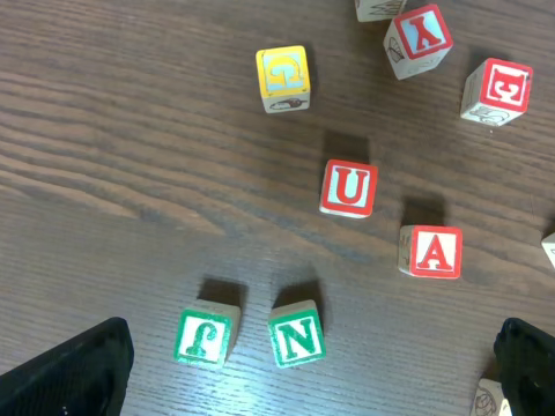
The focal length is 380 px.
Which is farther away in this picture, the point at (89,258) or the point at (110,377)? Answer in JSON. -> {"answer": "point at (89,258)"}
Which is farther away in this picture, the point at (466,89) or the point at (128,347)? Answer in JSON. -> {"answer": "point at (466,89)"}
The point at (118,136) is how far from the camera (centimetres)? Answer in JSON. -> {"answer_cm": 26.4}
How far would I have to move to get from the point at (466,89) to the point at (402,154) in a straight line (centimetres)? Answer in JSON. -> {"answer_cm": 6.1}
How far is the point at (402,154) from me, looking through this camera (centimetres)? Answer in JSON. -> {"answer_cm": 25.0}
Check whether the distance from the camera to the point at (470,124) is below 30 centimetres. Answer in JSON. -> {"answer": true}
